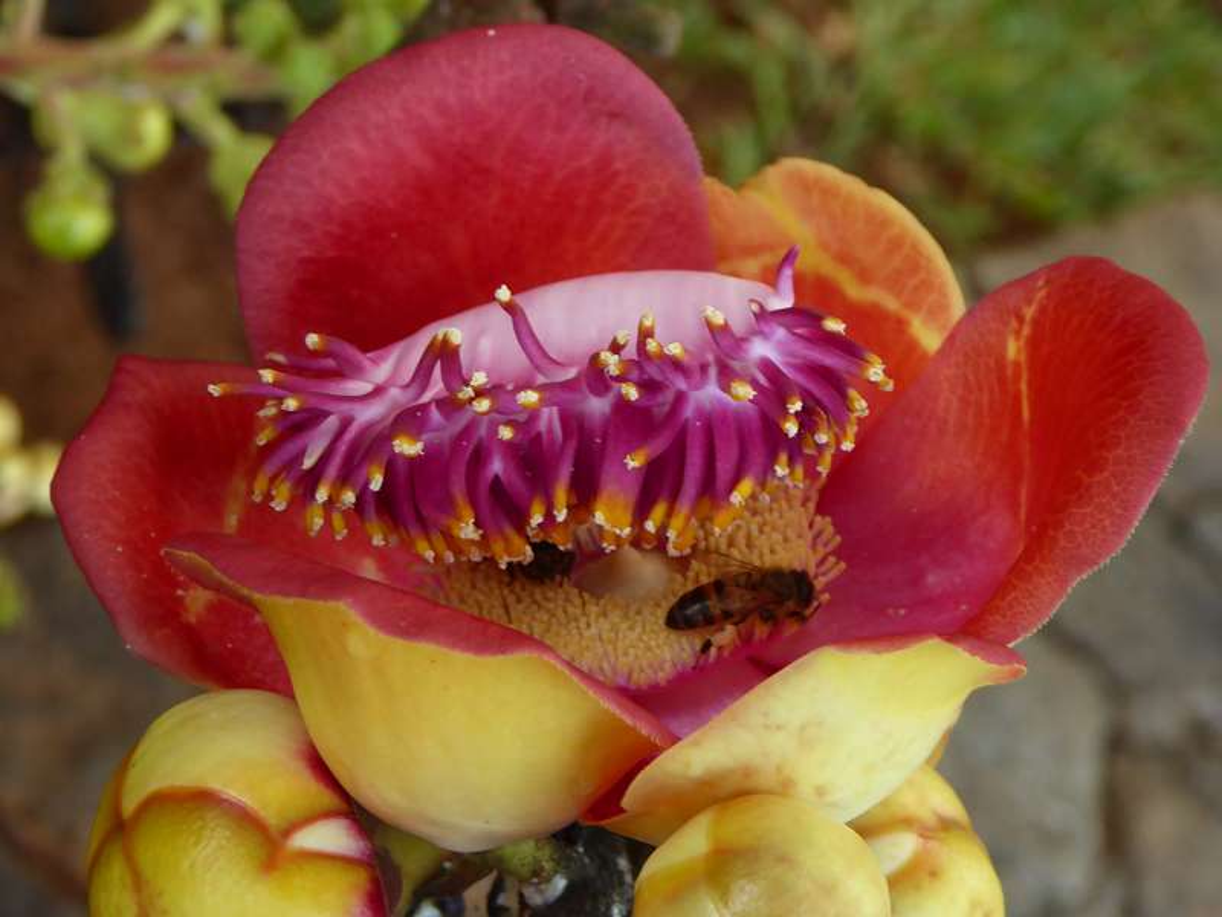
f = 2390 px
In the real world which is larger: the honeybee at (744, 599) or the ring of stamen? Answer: the ring of stamen
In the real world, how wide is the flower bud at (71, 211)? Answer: 0.4 inches
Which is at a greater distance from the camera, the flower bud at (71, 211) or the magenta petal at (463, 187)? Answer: the flower bud
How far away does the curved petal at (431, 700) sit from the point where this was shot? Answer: 6.8 inches
